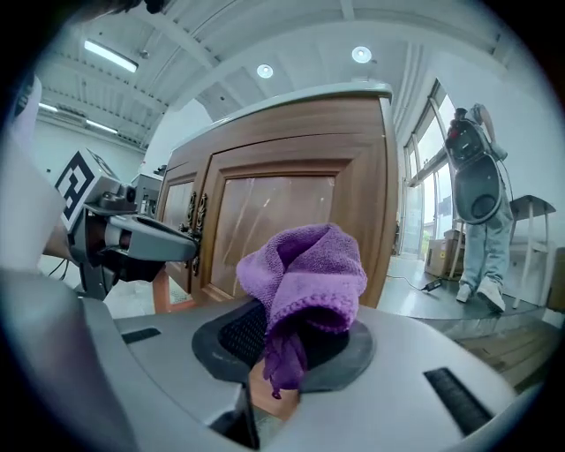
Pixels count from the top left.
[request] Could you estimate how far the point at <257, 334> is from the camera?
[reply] 7.5cm.
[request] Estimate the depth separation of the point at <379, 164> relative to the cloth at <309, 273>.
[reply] 2.4cm.
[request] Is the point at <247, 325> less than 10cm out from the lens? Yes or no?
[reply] Yes.
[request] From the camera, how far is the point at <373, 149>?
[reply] 11.1cm.
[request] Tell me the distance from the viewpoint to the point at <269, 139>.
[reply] 16.6cm.
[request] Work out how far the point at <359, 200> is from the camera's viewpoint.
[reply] 11.5cm.
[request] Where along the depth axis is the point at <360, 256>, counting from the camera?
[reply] 11.1cm.
